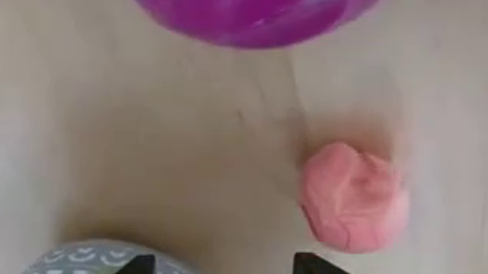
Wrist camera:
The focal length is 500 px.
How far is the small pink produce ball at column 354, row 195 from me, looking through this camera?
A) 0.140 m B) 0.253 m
A)

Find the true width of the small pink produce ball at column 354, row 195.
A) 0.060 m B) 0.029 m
B)

